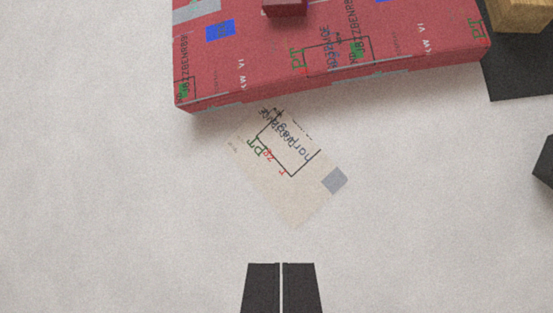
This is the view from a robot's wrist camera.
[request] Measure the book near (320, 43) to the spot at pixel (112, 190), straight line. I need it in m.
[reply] 0.222
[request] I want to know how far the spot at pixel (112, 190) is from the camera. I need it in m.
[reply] 0.286
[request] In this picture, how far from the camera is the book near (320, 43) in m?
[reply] 0.219
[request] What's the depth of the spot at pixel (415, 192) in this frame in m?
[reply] 0.221
